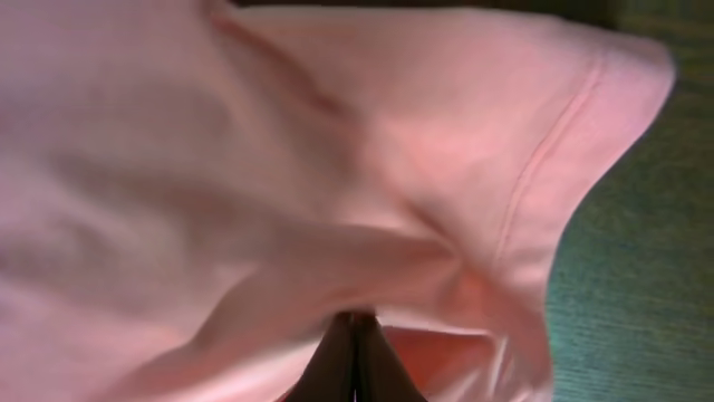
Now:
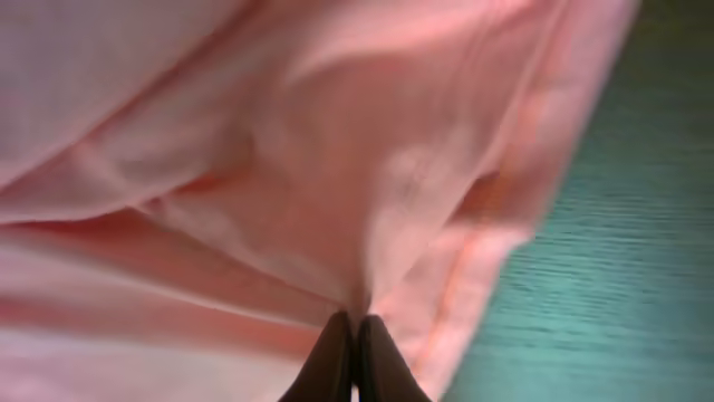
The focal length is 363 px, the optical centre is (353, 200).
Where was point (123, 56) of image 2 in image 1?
[22, 151]
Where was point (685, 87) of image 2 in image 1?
[633, 276]
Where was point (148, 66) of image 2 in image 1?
[54, 168]
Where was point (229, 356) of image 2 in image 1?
out of view
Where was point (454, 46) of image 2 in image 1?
[416, 203]
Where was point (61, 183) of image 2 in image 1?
out of view
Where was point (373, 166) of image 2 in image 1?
[312, 317]
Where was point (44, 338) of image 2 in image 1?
out of view
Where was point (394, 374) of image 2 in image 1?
on the gripper
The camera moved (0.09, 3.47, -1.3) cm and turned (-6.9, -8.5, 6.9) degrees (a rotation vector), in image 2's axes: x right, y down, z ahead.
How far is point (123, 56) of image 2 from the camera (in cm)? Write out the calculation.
Match in image 1: (22, 151)
Lens distortion: small
With the camera's turn undone = (22, 151) rotated by (6.9, 8.5, -6.9) degrees = (100, 147)
Shift in y = 147 − 56 = 91 px
Pixels from centre = 147 − 200 = -53 px
Depth = (focal length × move down − pixels from centre × move ahead) / shift = (363 × 3.47 − (-53) × (-1.3)) / 91 = (1259.61 − 68.9) / 91 = 1190.71 / 91 = 13.1 cm
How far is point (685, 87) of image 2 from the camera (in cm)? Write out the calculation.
Match in image 1: (633, 276)
Lens distortion: small
With the camera's turn undone = (633, 276) rotated by (6.9, 8.5, -6.9) degrees = (732, 197)
Shift in y = 197 − 87 = 110 px
Pixels from centre = 197 − 200 = -3 px
Depth = (focal length × move down − pixels from centre × move ahead) / shift = (363 × 3.47 − (-3) × (-1.3)) / 110 = (1259.61 − 3.9) / 110 = 1255.71 / 110 = 11.4 cm
